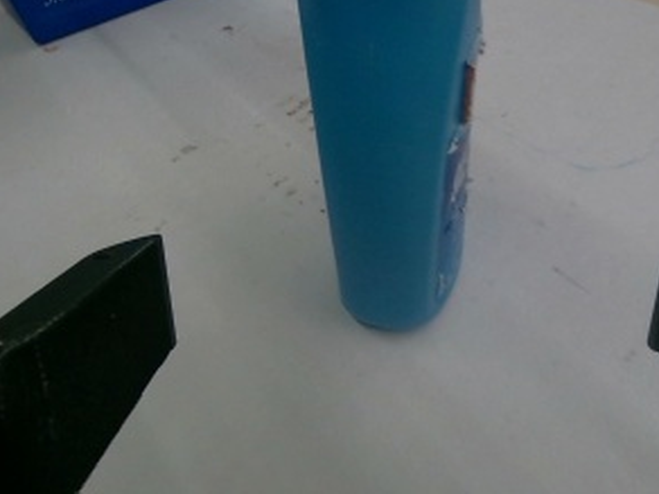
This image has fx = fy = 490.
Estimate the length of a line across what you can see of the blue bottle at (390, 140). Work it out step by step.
Physical size ≈ 4.2 cm
Endpoints: (319, 140), (468, 140)
Apparent size = 468 - 319 = 149 px
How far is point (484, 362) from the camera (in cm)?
18.9
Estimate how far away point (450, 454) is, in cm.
16.7
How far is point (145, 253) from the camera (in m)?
0.08
